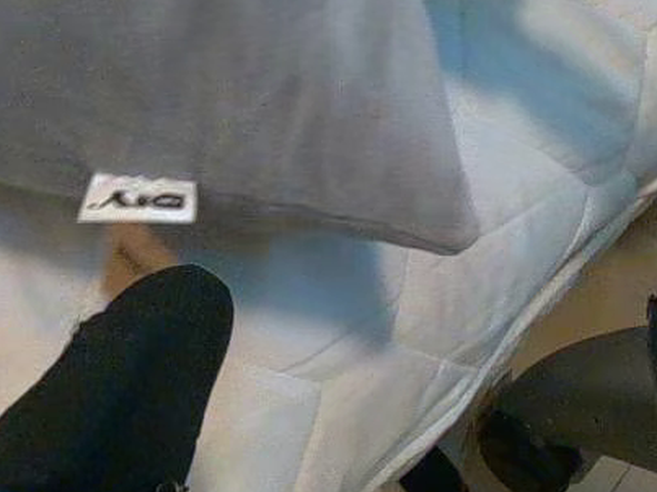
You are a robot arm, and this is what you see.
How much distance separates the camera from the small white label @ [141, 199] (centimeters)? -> 16.0
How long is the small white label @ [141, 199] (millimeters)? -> 26
